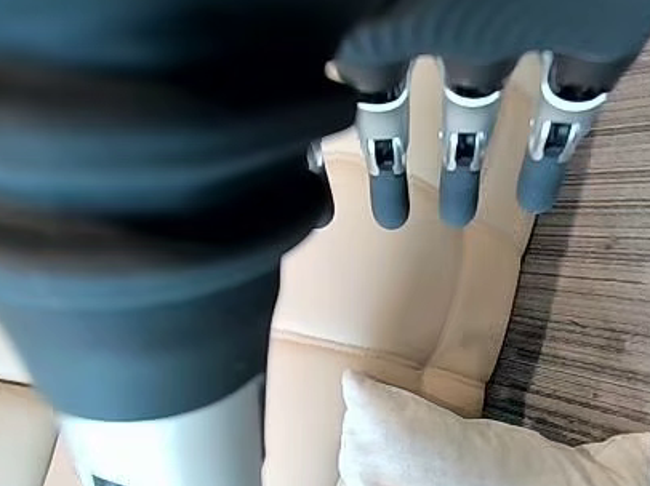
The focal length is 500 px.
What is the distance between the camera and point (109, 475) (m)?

0.058 metres

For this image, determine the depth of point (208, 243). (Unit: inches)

2.0 inches

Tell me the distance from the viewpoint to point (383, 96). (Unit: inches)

5.1 inches

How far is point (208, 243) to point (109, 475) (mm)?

31 millimetres

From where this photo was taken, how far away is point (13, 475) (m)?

0.804 metres

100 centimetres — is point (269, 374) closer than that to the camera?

Yes

